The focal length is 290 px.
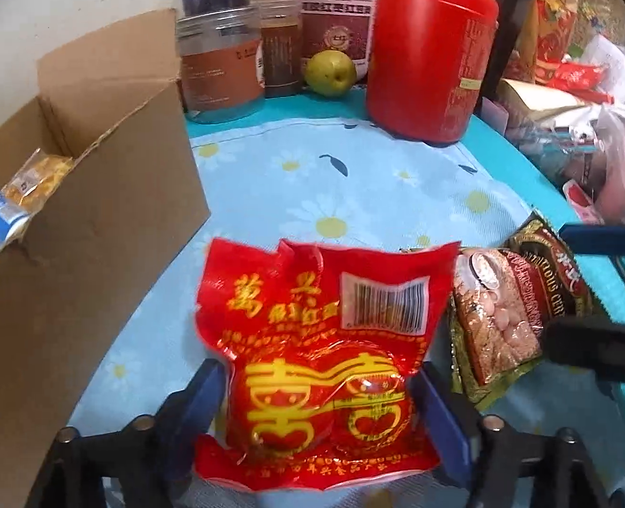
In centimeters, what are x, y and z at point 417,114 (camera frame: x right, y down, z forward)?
(8.4, -11.6, 20.8)

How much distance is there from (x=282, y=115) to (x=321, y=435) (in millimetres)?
255

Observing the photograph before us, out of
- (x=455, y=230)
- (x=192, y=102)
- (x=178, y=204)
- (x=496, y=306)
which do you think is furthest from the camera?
(x=192, y=102)

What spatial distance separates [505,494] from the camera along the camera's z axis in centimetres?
3.6

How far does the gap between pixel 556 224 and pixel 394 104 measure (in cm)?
16.5

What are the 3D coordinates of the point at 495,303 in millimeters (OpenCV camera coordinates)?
(77, 19, 104)

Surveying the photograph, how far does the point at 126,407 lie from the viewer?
99 mm

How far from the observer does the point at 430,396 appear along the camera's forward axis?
84 mm

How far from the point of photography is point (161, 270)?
0.140 m

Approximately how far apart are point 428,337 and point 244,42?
10.09 inches

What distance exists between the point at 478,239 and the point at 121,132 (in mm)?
190

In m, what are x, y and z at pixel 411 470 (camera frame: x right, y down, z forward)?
(0.035, 0.075, 0.077)

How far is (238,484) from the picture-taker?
70 mm

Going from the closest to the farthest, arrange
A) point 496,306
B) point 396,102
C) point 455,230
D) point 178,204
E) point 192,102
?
point 496,306 → point 178,204 → point 455,230 → point 396,102 → point 192,102

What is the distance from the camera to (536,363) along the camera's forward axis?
0.094 metres

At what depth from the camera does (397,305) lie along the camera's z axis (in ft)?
0.303

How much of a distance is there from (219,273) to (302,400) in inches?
1.96

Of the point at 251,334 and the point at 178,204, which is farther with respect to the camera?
the point at 178,204

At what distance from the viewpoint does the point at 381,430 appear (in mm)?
82

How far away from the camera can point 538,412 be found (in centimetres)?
9.6

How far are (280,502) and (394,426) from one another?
5.4 cm

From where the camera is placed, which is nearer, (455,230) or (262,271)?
(262,271)

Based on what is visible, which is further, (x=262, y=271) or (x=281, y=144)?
(x=281, y=144)
